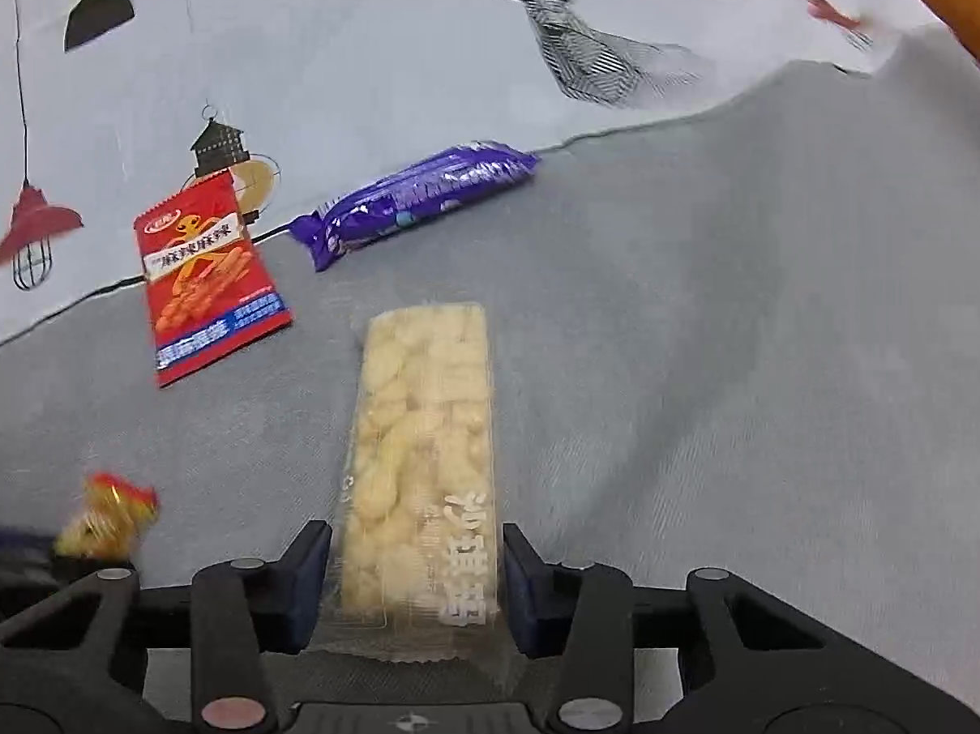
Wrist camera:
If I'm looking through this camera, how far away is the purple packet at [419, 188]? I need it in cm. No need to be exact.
26
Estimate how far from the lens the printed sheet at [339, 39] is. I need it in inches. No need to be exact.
13
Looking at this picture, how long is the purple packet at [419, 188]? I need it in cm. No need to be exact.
11
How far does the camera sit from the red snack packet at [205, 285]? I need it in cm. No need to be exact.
26
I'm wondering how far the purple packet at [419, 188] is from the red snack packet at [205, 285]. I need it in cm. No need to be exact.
11
